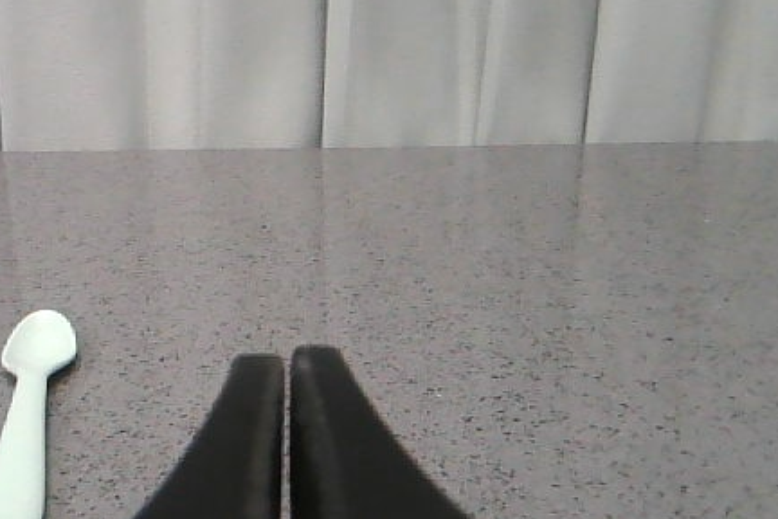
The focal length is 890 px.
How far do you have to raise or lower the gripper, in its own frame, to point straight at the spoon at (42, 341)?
Down: 0.145 meters.
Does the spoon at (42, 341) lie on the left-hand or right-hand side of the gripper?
Left.
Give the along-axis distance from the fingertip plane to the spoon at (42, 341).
0.254 meters.
